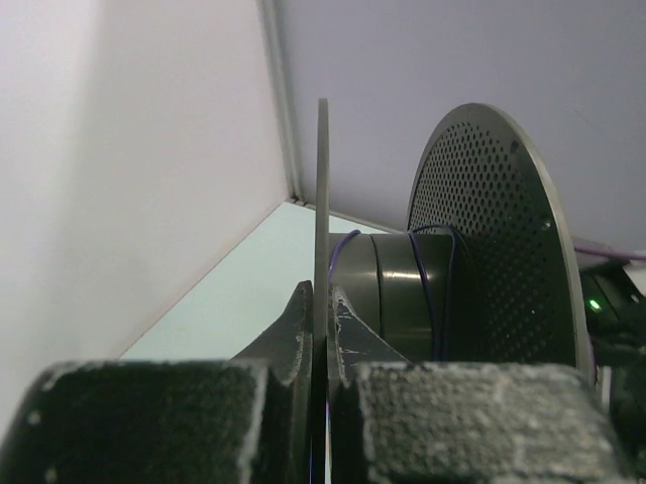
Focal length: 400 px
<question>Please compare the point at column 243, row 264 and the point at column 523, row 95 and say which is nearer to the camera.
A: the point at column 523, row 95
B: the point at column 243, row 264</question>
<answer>A: the point at column 523, row 95</answer>
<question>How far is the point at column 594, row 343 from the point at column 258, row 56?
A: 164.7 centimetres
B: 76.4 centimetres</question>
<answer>B: 76.4 centimetres</answer>
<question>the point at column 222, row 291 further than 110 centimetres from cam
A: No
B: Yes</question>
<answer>A: No</answer>
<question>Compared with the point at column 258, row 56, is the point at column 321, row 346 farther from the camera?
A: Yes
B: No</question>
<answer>B: No</answer>
